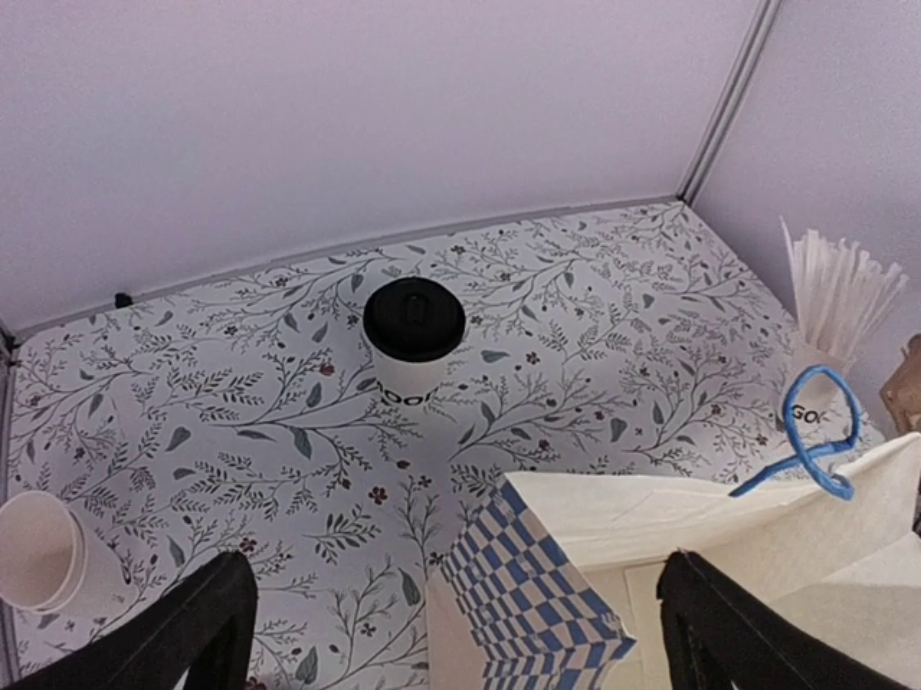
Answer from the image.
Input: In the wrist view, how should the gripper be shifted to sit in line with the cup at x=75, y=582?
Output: 10.1 in to the left / 6.4 in down
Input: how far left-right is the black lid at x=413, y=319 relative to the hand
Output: 1.5 in to the left
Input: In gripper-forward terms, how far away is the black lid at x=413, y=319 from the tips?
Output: 12.4 in
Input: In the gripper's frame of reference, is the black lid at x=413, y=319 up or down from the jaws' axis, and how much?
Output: 3.0 in down
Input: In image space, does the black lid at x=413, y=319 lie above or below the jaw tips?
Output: above
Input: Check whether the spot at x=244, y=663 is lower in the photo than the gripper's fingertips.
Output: yes
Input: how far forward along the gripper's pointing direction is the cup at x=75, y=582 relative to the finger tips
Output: 3.0 in
